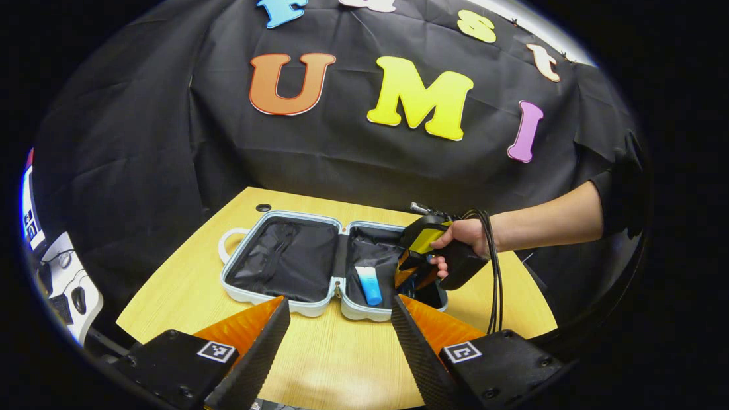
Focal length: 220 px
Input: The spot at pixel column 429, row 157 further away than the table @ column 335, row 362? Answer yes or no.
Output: yes
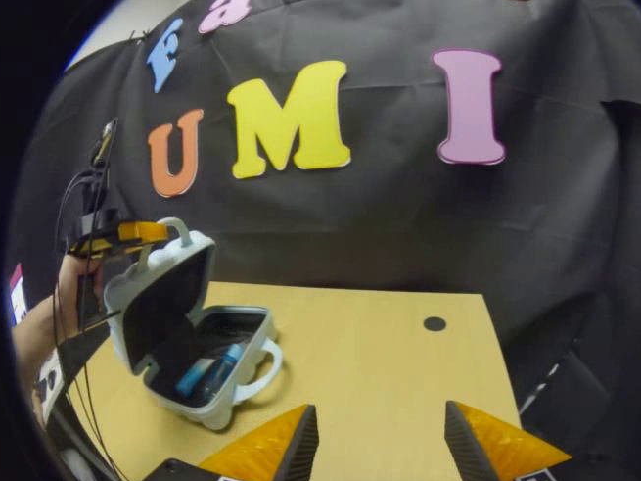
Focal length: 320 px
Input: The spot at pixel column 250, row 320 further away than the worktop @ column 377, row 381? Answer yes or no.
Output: yes
